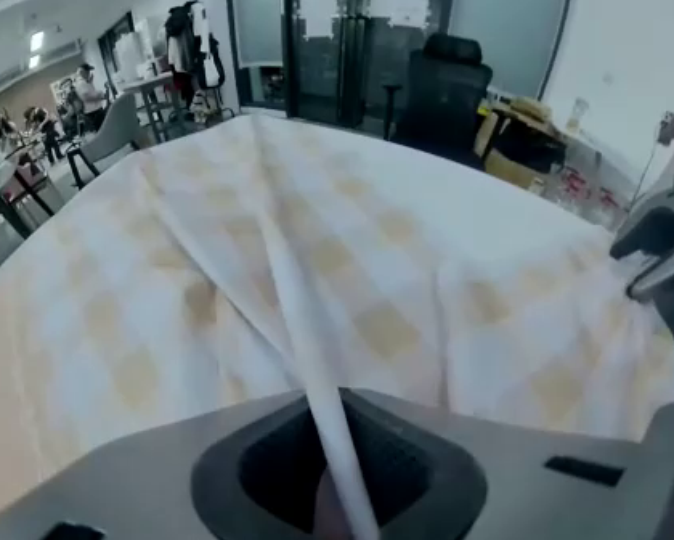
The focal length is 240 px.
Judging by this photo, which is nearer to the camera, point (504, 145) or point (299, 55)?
point (504, 145)

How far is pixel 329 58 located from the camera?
6.764 ft

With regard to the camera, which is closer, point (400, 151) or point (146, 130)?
point (400, 151)

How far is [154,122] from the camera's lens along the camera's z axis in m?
1.976

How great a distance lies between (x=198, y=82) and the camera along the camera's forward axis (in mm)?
2183

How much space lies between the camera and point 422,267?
6.49 inches

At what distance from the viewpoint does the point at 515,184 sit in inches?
47.02

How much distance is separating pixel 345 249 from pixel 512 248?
0.483 ft

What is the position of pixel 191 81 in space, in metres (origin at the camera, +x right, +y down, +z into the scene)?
(-1.846, -2.466, 2.357)

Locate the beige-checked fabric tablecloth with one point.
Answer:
[190, 298]

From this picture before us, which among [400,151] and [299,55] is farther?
[299,55]

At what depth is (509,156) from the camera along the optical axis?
1.146 meters

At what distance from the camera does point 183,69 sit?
2106 millimetres

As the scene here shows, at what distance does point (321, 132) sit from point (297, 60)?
2.900 meters

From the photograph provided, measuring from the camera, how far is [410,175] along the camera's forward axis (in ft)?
0.802

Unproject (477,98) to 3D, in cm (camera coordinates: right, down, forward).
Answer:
(85.4, -102.5, 117.5)

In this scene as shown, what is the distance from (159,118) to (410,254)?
3.693 metres

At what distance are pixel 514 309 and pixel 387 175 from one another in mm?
172
